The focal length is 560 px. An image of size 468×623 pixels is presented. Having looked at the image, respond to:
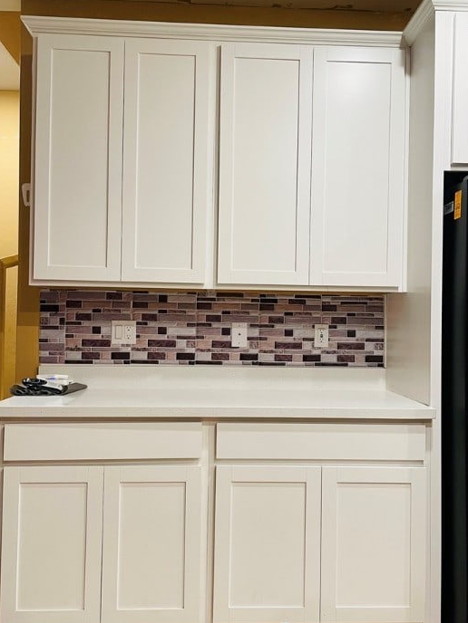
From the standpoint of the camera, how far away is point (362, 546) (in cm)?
211

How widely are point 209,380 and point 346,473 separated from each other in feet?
2.72

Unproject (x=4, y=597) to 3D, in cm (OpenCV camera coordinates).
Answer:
(-83, 104, 204)

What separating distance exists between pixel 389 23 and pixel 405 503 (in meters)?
2.24

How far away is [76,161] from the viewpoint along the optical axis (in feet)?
7.72

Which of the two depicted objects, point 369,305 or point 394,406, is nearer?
point 394,406

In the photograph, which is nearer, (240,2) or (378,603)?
(378,603)

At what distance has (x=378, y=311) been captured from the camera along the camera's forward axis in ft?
9.02

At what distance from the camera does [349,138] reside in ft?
7.88

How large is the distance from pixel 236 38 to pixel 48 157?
3.06 feet

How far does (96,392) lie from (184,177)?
1.00m

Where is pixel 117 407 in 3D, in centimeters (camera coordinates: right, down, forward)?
(-43, 35, 206)

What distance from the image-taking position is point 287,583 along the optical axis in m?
2.10

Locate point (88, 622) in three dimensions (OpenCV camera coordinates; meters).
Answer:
(-0.53, 1.14, 2.05)

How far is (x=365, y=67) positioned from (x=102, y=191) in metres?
1.23

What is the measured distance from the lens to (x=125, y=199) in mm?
2351

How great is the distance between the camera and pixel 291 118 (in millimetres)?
2386

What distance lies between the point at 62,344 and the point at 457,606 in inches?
77.8

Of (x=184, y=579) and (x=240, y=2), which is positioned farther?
(x=240, y=2)

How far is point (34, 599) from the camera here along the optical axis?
6.72 feet

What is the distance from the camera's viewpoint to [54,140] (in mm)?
2346
